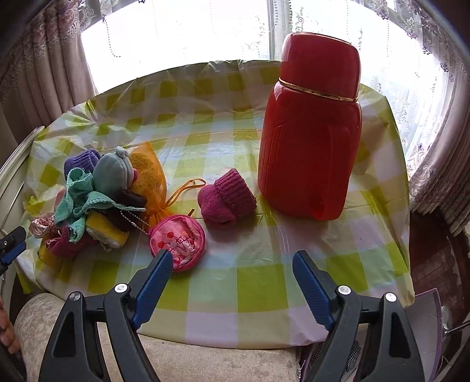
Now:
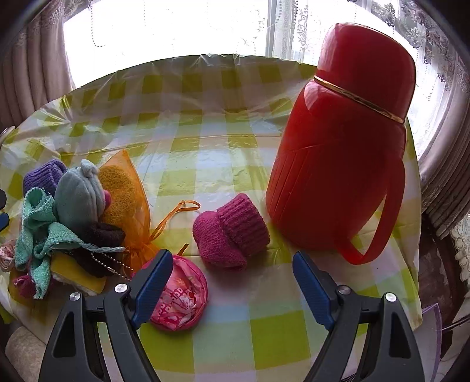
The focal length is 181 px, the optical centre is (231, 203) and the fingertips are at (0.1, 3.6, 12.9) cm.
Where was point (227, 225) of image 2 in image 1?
[220, 189]
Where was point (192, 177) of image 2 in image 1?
[201, 164]
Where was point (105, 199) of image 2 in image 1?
[133, 174]
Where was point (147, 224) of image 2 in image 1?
[164, 195]
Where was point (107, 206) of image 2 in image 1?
[134, 180]
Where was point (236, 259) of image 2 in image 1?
[225, 214]
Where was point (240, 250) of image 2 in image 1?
[229, 209]
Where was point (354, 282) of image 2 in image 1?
[333, 247]
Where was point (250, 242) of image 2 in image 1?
[238, 203]
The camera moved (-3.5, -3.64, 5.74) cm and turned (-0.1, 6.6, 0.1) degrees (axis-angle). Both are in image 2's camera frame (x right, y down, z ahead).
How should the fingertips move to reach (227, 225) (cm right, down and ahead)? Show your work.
Same point in image 1: (220, 189)
Lens distortion: small
Without the rotation = (220, 189) rotated by (0.1, -6.6, -0.1) degrees = (199, 189)
Shift in y = 189 - 225 = -36 px
Pixels from centre = 189 - 203 = -14 px
Depth = (focal length * move down - pixels from centre * move ahead) / shift = (181 * (-3.64) - (-14) * 5.74) / (-36) = (-658.84 - (-80.36)) / (-36) = -578.48 / (-36) = 16.1 cm
Right of the camera = (x - centre x) * depth / focal length = (227 - 231) * 16.1 / 181 = -0.4 cm
Down from the camera = (y - centre y) * depth / focal length = (225 - 203) * 16.1 / 181 = 2.0 cm
Offset = (right, down, depth) - fingertips = (-0.4, 2.0, 16.1) - (0.1, 3.6, 12.9) = (-0.5, -1.6, 3.2) cm
Between the fingers? no
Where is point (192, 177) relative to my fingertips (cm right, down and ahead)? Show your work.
Same point in image 1: (201, 164)
Lens distortion: too large to triangulate
Estimated depth: about 27.2 cm
Right of the camera: about -6.1 cm
Down from the camera: about -3.9 cm
Offset = (right, down, depth) - fingertips = (-6.1, -3.9, 27.2) - (0.1, 3.6, 12.9) = (-6.2, -7.5, 14.3) cm
Between the fingers? no
